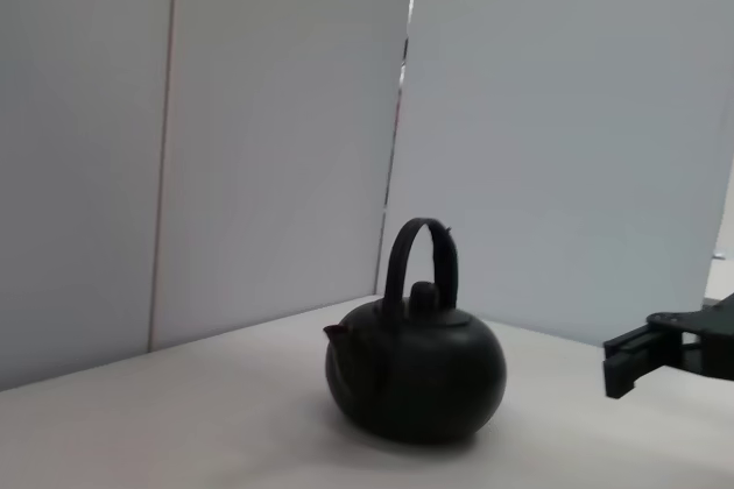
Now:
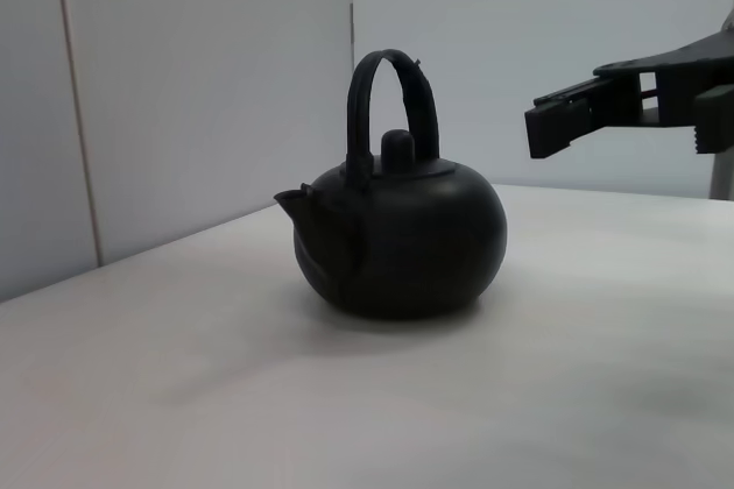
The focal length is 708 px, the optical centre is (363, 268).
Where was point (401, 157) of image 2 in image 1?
[425, 306]
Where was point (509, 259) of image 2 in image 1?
[505, 401]
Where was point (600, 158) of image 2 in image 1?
[596, 315]
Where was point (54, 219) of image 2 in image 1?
[122, 308]
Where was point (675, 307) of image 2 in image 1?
[641, 468]
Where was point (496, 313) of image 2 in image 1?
[489, 449]
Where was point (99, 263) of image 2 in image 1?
[149, 347]
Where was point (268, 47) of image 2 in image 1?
[320, 179]
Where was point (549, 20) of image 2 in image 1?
[563, 191]
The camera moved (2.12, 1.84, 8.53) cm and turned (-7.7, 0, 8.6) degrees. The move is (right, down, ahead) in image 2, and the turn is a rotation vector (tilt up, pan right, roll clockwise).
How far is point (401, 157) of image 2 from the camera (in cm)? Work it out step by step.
In image 1: (425, 306)
Lens distortion: small
Corrected for the turn = (425, 306) rotated by (7.7, 0, -8.6) degrees = (423, 201)
Shift in y = 201 - 157 = 44 px
Pixels from centre = 201 - 268 = -67 px
Depth = (focal length × move down - pixels from centre × move ahead) / shift = (708 × 1.84 - (-67) × 8.53) / 44 = (1302.72 - (-571.51)) / 44 = 1874.23 / 44 = 42.6 cm
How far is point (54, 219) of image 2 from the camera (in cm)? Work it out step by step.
In image 1: (122, 308)
Lens distortion: small
Corrected for the turn = (122, 308) rotated by (7.7, 0, -8.6) degrees = (124, 249)
Shift in x = 124 - 54 = 70 px
Pixels from centre = 124 - 363 = -239 px
Depth = (focal length × move right - pixels from centre × move ahead) / shift = (708 × 2.12 - (-239) × 8.53) / 70 = (1500.96 - (-2038.67)) / 70 = 3539.63 / 70 = 50.6 cm
